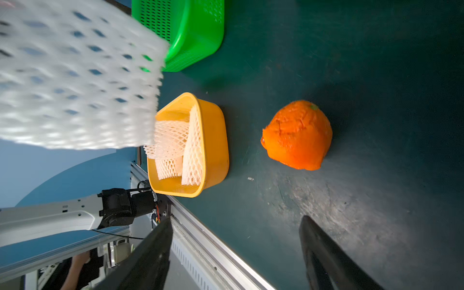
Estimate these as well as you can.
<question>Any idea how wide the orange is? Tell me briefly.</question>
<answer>59 mm, roughly.</answer>
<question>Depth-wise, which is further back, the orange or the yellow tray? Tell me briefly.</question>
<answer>It would be the yellow tray.</answer>
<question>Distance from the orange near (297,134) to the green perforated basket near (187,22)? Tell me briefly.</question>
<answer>About 206 mm apart.</answer>
